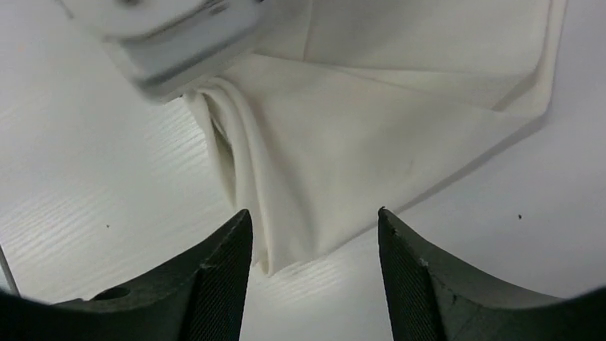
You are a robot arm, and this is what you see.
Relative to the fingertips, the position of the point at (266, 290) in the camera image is lower.
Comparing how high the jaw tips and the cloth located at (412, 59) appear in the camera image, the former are lower.
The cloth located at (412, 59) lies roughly 15 centimeters from the fingertips.
